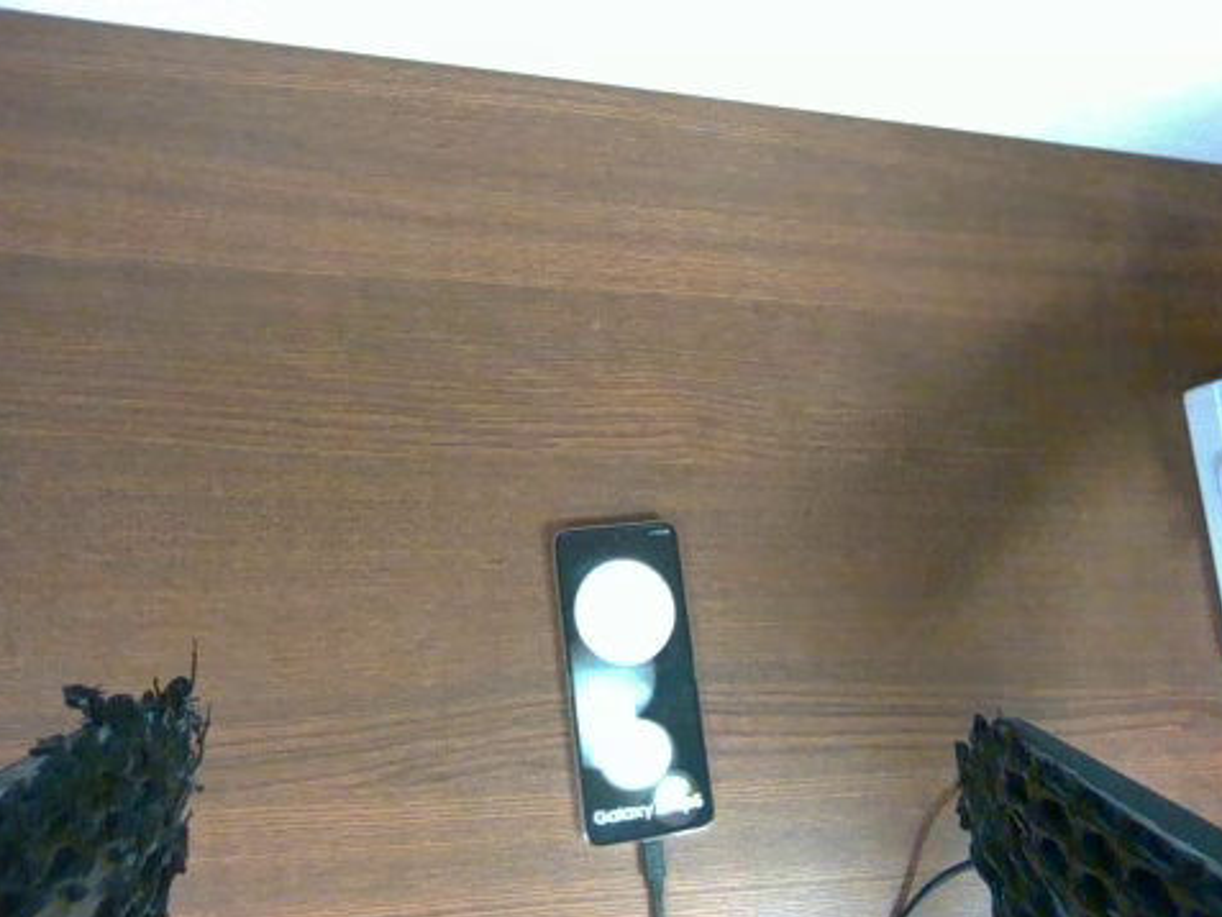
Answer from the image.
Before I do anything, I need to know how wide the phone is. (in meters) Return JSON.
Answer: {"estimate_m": 0.070}
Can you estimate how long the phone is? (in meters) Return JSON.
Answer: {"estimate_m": 0.165}
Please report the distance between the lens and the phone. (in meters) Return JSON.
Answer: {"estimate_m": 0.462}
